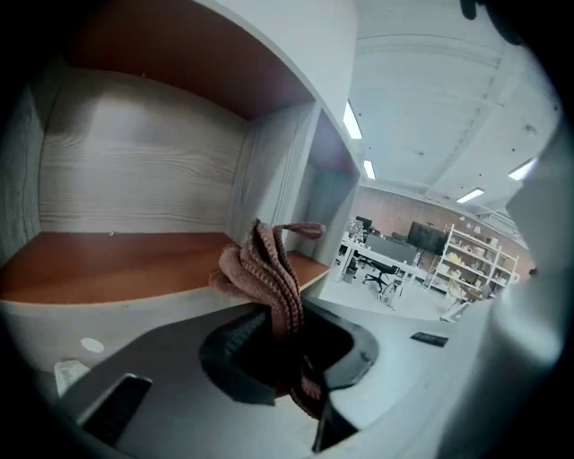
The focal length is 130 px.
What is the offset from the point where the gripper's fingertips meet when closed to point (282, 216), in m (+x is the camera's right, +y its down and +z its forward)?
(-0.013, -0.068, 0.035)

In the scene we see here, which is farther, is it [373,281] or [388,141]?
[373,281]

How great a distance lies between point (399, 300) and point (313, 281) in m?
2.932

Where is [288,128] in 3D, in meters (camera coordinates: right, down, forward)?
(0.001, -0.121, 0.140)

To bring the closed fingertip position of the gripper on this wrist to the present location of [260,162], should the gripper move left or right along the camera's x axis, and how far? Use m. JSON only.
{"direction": "left", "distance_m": 0.044}

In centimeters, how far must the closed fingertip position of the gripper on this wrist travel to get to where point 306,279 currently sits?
18.2

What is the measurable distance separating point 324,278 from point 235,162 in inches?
14.47

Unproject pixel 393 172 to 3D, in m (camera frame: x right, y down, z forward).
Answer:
(3.088, -1.670, 3.175)

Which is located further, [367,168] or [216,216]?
[367,168]

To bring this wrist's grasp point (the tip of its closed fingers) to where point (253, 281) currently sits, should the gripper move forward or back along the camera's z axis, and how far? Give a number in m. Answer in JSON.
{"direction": "back", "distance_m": 0.020}

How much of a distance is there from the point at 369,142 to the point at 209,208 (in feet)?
11.423

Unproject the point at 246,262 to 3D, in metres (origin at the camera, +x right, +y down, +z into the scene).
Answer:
(-0.028, 0.023, 0.090)

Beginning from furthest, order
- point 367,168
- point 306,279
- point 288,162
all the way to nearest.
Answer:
1. point 367,168
2. point 306,279
3. point 288,162

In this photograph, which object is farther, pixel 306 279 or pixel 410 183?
pixel 410 183

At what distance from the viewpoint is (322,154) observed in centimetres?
27.3

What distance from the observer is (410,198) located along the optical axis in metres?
3.441

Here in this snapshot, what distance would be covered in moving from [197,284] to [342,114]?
655 millimetres

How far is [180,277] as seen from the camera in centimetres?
9.7

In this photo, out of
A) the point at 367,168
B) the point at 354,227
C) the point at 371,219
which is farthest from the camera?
the point at 371,219

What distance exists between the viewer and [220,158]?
187 mm

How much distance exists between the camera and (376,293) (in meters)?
2.183

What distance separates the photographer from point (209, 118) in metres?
0.149

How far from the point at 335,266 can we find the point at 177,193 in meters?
3.155

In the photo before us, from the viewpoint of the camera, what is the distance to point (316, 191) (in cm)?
40.2

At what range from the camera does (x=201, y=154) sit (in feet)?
0.538

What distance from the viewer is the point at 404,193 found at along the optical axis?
139.51 inches

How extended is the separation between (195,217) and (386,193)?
5.239m
